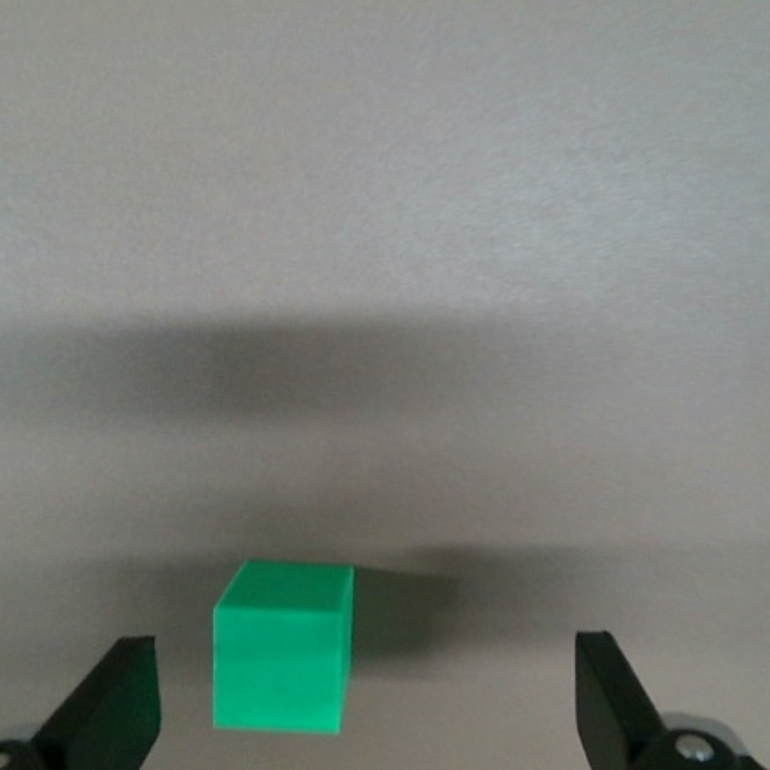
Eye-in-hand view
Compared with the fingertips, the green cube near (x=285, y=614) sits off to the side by 2.3 cm left.
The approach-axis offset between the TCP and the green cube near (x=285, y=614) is 2.7 cm.
